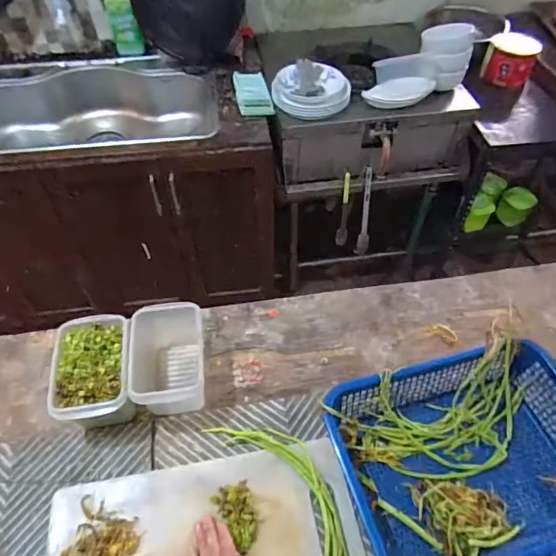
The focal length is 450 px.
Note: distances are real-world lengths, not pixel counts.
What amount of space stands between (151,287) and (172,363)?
0.909m

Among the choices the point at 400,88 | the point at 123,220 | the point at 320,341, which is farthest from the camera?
the point at 123,220

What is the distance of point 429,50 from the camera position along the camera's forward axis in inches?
51.23

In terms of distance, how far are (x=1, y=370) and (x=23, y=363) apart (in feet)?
0.118

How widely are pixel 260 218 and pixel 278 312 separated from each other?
2.621 feet

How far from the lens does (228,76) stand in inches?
58.22

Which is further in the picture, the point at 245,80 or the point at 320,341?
the point at 245,80

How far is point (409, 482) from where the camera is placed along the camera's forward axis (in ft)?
1.970

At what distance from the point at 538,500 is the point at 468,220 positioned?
3.652 feet

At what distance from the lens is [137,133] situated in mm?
1710

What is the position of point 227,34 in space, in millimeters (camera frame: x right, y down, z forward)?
(-169, -803, 1532)

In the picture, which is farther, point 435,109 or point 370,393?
point 435,109

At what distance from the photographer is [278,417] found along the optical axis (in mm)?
673

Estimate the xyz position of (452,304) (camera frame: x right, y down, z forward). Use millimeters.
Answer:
(312, 49, 799)

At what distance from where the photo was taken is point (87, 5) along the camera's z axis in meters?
1.510

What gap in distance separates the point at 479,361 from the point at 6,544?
692mm

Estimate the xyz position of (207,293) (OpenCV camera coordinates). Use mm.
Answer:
(-265, 61, 1667)

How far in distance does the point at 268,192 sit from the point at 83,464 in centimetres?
105.6

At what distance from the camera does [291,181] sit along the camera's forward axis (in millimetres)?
1433

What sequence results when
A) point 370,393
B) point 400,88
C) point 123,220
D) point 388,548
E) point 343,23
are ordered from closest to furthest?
point 388,548 < point 370,393 < point 400,88 < point 123,220 < point 343,23

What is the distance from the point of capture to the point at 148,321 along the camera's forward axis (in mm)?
760

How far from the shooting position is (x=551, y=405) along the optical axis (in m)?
0.626

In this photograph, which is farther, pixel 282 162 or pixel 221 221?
pixel 221 221
